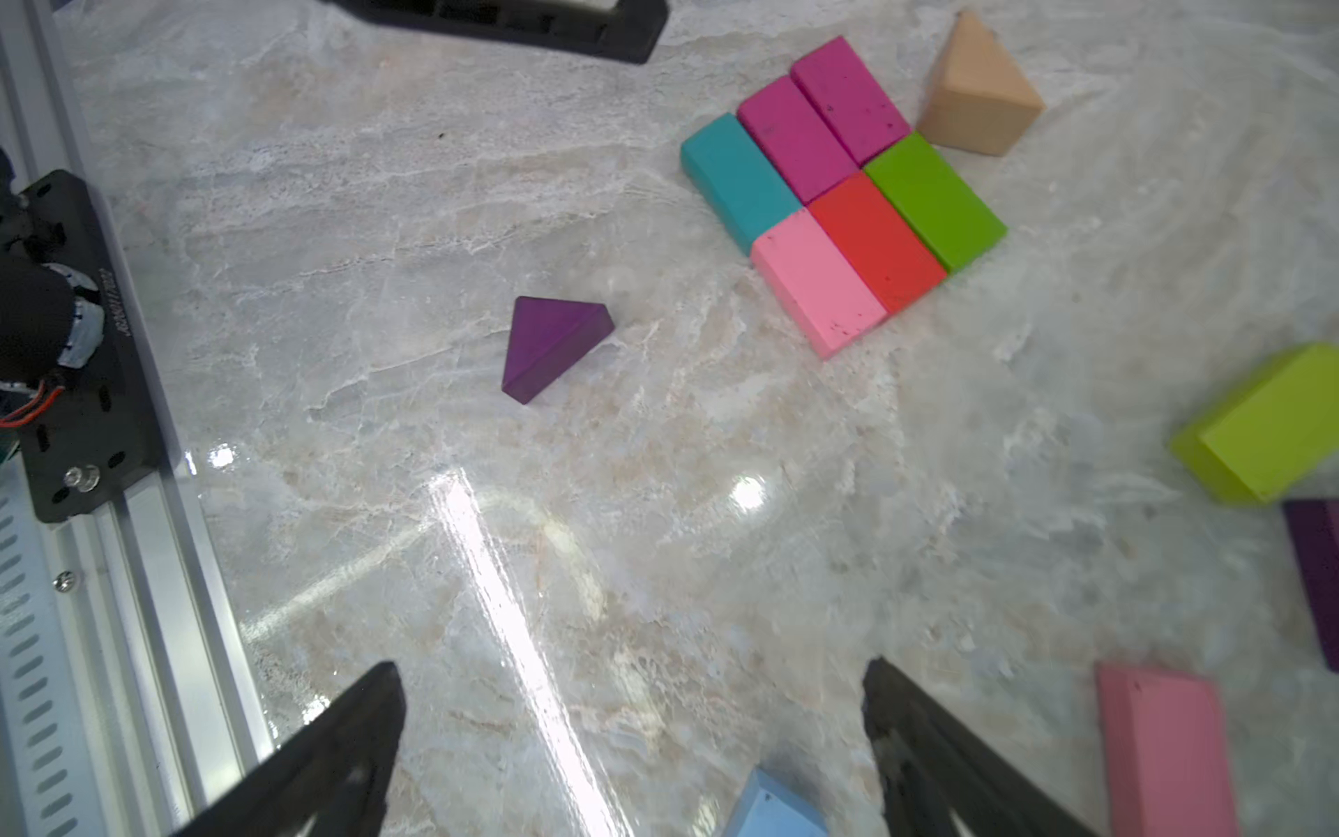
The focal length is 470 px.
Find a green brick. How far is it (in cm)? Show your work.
Position in the image: (918, 181)
Edges: (890, 148), (981, 254)
Apparent size = sqrt((981 - 890)^2 + (254 - 148)^2) = 140 px
True size ≈ 6.0 cm
Depth = focal length * true size / apparent size = 470 * 6.0 / 140 = 20.1 cm
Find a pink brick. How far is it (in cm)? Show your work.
Position in the image: (830, 303)
Edges: (774, 227), (856, 338)
Apparent size = sqrt((856 - 774)^2 + (338 - 227)^2) = 138 px
True size ≈ 6.0 cm
Depth = focal length * true size / apparent size = 470 * 6.0 / 138 = 20.4 cm
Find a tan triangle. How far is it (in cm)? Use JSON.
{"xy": [978, 68], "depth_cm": 20.1}
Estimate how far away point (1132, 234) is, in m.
0.21
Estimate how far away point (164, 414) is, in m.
0.26
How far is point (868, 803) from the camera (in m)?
0.18
